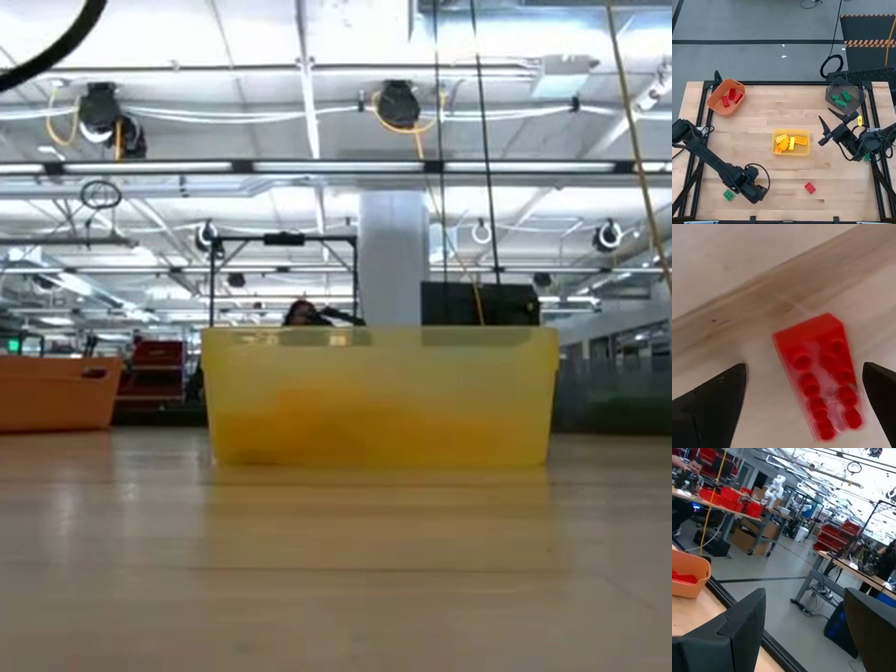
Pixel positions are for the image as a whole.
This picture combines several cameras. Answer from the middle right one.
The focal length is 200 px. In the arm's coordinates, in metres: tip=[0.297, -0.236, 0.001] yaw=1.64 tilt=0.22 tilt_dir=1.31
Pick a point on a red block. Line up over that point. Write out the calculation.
Red block: pixel (820, 373)
Spot straight below the gripper: (802, 373)
Offset right in the image ≈ 0.005 m
Offset up in the image ≈ 0.008 m
Image right, in the arm's axes = (cos(yaw), sin(yaw)) = (cos(1.64), sin(1.64)) = (-0.069, 0.998)
Image up, in the arm's axes = (-sin(yaw), cos(yaw)) = (-0.998, -0.069)
Move = offset right · image right + offset up · image up = 0.005 · (-0.069, 0.998) + 0.008 · (-0.998, -0.069) = (-0.008, 0.004) m
Goal = tip + move = (0.297, -0.236) + (-0.008, 0.004) = (0.289, -0.232) m
Distance to move = √((-0.008)² + 0.004²) = 0.009 m
Already lined up (within 0.02 m)? 0.009 < 0.02, so yes
